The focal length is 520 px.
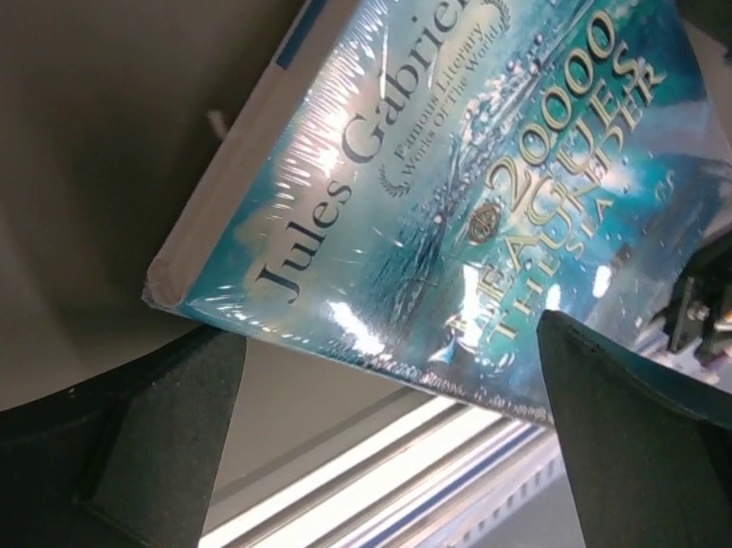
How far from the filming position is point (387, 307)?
0.468 ft

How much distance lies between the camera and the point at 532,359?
0.637ft

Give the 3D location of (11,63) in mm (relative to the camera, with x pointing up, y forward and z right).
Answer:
(40, 100, -68)

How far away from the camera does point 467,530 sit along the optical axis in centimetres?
28.6

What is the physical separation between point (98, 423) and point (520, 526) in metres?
0.314

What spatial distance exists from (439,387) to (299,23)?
114 mm

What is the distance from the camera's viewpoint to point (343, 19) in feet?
0.346

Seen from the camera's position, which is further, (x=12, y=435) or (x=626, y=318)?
(x=626, y=318)

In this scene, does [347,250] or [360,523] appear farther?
[360,523]

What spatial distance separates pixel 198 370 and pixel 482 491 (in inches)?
8.32

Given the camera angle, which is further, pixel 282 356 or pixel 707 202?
pixel 707 202

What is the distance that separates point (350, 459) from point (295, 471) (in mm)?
24

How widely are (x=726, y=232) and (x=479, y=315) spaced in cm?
24.5

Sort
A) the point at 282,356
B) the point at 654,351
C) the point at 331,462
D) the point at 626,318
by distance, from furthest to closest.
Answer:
the point at 654,351 > the point at 626,318 > the point at 331,462 > the point at 282,356

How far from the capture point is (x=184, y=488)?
0.110m

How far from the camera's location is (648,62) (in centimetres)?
16.2

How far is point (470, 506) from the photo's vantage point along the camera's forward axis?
277 mm

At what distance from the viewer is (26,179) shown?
10.9cm

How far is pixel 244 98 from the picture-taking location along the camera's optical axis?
126 mm

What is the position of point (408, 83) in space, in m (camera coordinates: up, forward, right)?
(0.044, 0.118, 0.010)

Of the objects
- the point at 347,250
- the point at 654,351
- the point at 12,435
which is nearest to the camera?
the point at 12,435

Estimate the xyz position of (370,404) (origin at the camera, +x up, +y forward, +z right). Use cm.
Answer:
(-5.0, 20.2, 0.2)

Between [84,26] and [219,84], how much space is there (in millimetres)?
29
